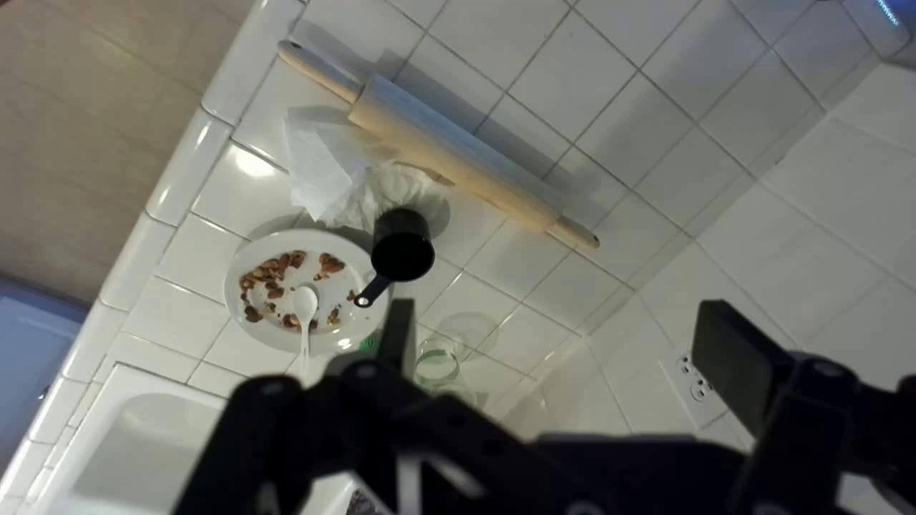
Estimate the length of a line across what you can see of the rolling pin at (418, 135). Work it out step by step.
Real span ~ 43.6 cm
Edge pixels: (279, 45), (589, 247)
Span in pixels = sqrt((589 - 279)**2 + (247 - 45)**2) = 370 px
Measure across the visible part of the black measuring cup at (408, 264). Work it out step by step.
Real span ~ 7.2 cm
Edge pixels: (371, 254), (429, 270)
Span in pixels = sqrt((429 - 371)**2 + (270 - 254)**2) = 60 px
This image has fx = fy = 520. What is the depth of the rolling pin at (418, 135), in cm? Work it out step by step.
Depth = focal length * real span / span in pixels = 520 * 43.6 / 370 = 61.3 cm
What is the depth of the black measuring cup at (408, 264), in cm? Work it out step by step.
Depth = focal length * real span / span in pixels = 520 * 7.2 / 60 = 62.4 cm
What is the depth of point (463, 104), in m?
0.607
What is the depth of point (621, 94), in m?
0.630
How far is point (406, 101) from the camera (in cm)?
55.3
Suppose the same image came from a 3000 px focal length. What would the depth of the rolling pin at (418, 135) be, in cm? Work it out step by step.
Depth = focal length * real span / span in pixels = 3000 * 43.6 / 370 = 353.5 cm
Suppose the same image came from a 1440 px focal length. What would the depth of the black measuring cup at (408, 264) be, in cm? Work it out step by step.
Depth = focal length * real span / span in pixels = 1440 * 7.2 / 60 = 172.8 cm
